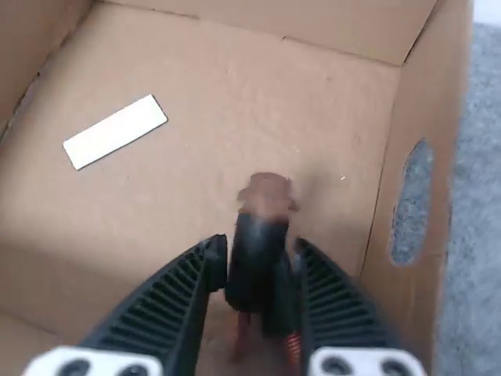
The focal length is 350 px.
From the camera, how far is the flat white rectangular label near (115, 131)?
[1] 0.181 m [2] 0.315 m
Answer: 1
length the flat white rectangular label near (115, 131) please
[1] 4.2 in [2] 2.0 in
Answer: 2
